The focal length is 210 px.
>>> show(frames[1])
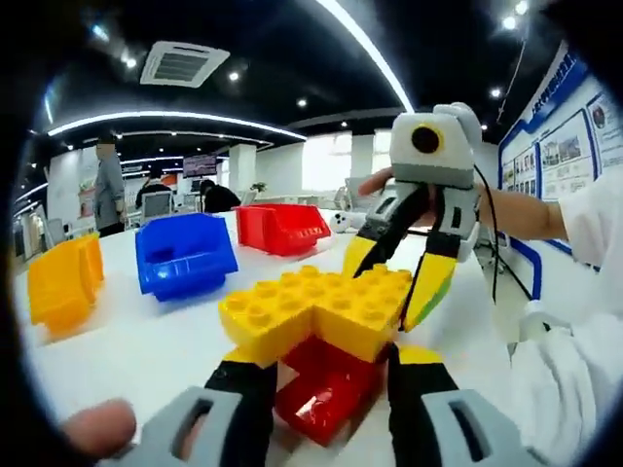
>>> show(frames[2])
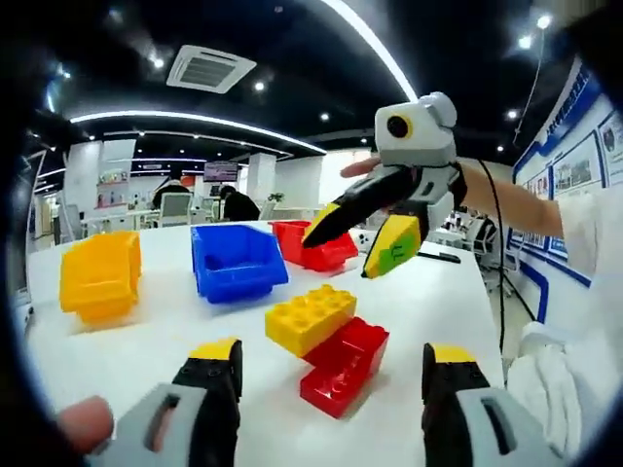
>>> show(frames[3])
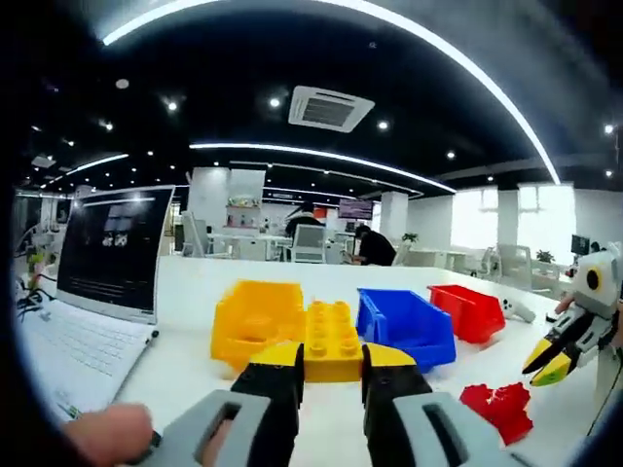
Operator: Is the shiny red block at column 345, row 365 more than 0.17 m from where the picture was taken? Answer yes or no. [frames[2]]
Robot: no
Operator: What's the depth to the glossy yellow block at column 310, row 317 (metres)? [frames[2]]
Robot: 0.118 m
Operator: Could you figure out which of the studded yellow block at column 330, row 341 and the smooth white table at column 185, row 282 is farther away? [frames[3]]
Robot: the smooth white table
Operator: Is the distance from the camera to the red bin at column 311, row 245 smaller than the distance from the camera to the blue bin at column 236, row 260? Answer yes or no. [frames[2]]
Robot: yes
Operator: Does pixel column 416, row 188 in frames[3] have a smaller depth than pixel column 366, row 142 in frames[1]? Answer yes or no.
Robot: no
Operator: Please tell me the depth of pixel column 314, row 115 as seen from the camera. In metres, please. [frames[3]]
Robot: 2.215 m
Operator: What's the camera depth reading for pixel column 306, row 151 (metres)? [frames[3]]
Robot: 3.630 m
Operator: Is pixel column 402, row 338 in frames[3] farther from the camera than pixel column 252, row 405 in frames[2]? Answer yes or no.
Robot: yes
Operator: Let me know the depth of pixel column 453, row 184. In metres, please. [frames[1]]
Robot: 0.143 m
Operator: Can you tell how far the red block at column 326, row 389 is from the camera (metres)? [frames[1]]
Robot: 0.082 m
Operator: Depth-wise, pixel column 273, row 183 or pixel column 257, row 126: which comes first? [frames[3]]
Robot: pixel column 257, row 126
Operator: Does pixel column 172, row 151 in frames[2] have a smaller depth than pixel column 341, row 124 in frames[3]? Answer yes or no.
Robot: no
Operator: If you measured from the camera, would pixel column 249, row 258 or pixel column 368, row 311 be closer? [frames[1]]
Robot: pixel column 368, row 311
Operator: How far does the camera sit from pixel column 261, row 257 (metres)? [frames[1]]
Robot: 0.329 m
